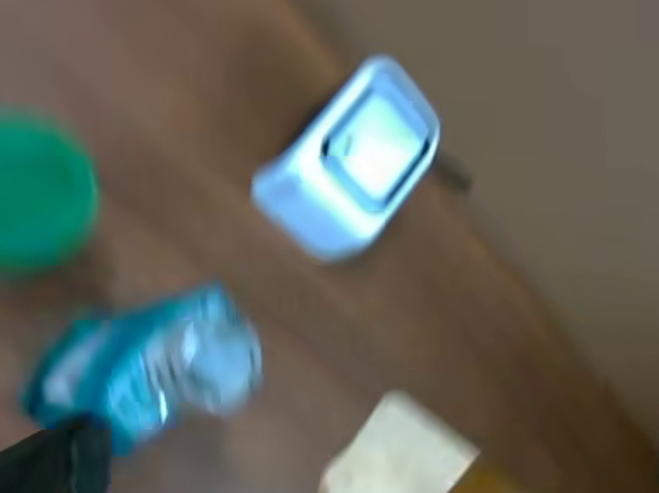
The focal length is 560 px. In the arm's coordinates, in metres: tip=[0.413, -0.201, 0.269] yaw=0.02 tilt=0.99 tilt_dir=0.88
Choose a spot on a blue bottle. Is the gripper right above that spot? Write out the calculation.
Blue bottle: at (148, 367)
Where the gripper would land: (3, 395)
Error right in the picture ≈ 0.017 m
Error up in the picture ≈ 0.015 m
Picture right, in the arm's axes = (cos(yaw), sin(yaw)) = (cos(0.02), sin(0.02)) = (1.000, 0.020)
Picture up, in the arm's axes = (-sin(yaw), cos(yaw)) = (-0.020, 1.000)
Move = error right · picture right + error up · picture up = 0.017 · (1.000, 0.020) + 0.015 · (-0.020, 1.000) = (0.017, 0.015) m
Target = tip + move = (0.413, -0.201) + (0.017, 0.015) = (0.430, -0.186) m
Length of the move = √(0.017² + 0.015²) = 0.023 m
Lined up (within 0.02 m)? 0.023 ≥ 0.02, so no
